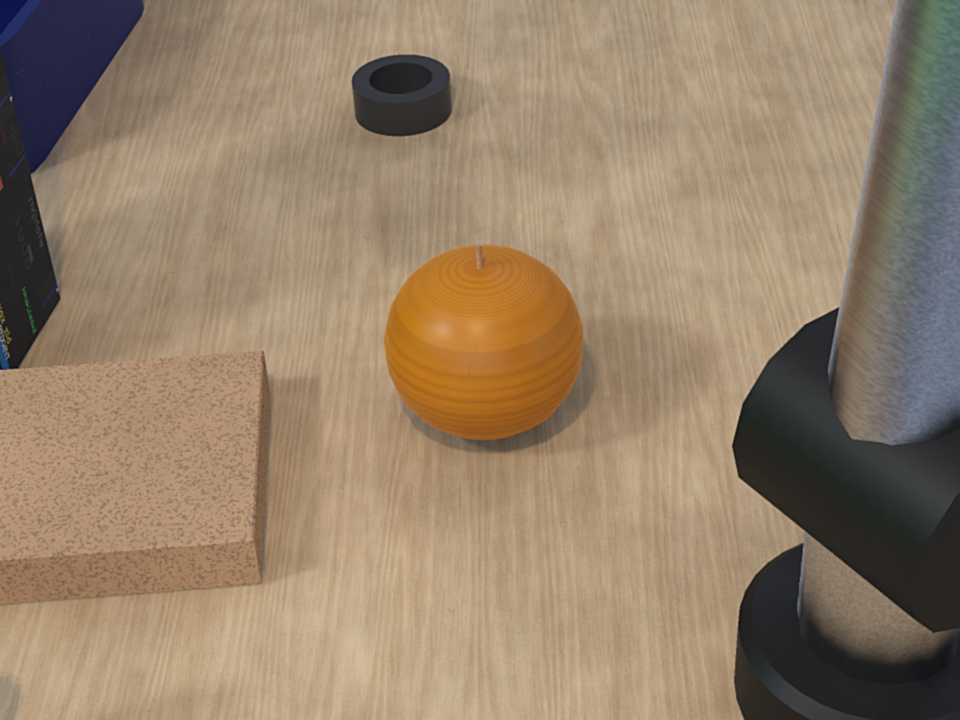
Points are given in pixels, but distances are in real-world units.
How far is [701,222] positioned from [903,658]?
0.310m

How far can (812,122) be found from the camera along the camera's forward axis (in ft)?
2.790

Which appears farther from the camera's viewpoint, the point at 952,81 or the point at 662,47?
the point at 662,47

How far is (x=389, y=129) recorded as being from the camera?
0.855 m

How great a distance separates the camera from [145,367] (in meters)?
0.682

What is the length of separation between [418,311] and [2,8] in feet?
1.514

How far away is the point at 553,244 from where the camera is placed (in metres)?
0.777

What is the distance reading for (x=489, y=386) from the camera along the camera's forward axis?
2.069 ft

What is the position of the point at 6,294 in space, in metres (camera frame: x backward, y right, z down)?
(-0.705, -0.194, -0.027)

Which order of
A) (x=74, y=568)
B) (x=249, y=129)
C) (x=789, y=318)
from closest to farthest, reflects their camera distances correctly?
1. (x=74, y=568)
2. (x=789, y=318)
3. (x=249, y=129)

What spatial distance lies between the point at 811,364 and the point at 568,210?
317 mm

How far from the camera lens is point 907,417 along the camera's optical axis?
46.3 cm

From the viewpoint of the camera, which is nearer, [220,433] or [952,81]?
[952,81]

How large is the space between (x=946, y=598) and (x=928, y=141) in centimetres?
13.5

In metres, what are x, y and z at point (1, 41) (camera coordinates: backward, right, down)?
(-0.805, -0.224, -0.149)

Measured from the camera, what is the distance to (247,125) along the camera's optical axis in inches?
34.33

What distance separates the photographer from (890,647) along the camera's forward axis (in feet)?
1.685

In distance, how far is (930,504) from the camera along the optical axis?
457 mm

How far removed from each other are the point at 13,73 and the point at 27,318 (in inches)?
5.89

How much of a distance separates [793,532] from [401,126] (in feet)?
1.073

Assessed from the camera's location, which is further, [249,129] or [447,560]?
[249,129]

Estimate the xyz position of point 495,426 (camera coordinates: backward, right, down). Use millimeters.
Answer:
(-644, 6, 25)

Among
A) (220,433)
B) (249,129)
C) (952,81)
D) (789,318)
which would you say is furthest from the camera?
(249,129)
